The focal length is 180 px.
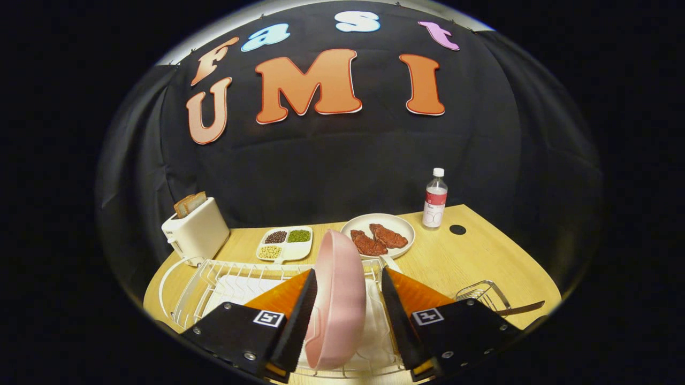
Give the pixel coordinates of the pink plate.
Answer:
[336,299]

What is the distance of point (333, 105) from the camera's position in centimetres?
47.7

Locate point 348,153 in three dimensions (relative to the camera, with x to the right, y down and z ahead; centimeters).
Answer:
(0.6, -17.1, 55.0)

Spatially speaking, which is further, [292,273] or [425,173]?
[425,173]

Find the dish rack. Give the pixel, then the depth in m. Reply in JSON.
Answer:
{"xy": [214, 278], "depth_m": 0.286}

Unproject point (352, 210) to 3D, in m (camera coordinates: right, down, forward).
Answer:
(0.022, 0.045, 0.636)

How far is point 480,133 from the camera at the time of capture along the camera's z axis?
1.634 feet

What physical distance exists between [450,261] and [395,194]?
34.0cm

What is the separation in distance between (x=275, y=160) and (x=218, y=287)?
483 millimetres

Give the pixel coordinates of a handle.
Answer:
(522,308)

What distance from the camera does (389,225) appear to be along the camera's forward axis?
50.1 cm

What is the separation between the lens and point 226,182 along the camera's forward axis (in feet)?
1.925

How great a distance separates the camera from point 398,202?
0.624 metres

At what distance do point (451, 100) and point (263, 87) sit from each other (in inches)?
26.48

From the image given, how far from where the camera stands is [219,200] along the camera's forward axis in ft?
2.049

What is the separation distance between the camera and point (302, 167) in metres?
0.568

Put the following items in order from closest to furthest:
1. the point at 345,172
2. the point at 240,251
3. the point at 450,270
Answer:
the point at 450,270 < the point at 240,251 < the point at 345,172

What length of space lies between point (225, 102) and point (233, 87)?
2.84 inches

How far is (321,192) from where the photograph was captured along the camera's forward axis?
607 mm

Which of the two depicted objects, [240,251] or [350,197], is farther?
[350,197]
